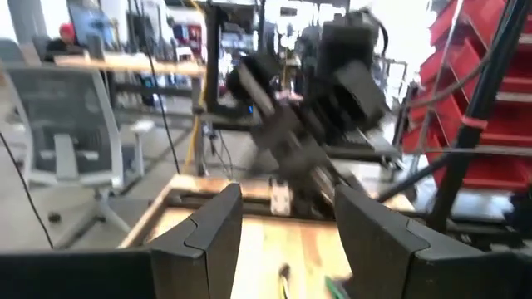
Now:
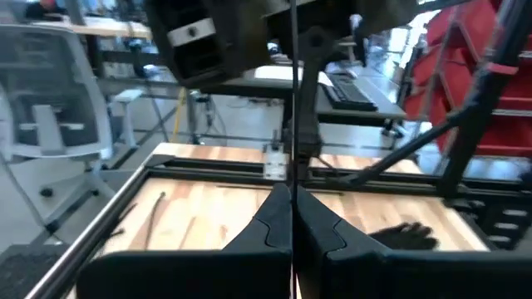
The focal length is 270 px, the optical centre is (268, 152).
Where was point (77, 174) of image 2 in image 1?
[86, 201]
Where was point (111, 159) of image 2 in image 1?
[121, 187]
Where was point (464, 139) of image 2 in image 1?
[448, 179]
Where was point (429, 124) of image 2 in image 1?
[425, 159]
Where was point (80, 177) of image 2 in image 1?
[88, 204]
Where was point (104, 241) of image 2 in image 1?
hidden
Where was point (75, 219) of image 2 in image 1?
[81, 245]
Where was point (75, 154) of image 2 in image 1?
[88, 181]
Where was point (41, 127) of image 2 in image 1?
[59, 155]
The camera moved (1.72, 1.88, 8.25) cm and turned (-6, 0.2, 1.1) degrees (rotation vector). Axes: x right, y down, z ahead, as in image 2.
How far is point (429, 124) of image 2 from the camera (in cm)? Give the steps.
Match in image 1: (425, 159)
Lens distortion: small
Without the rotation = (425, 159) rotated by (6, -0.2, -1.1) degrees = (424, 128)
Parallax in x = 424 - 429 = -5 px, too small to triangulate
Depth by eye ≈ 209.0 cm
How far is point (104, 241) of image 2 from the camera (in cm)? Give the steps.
Match in image 1: hidden, so can't triangulate
Depth by eye ≈ 47.6 cm
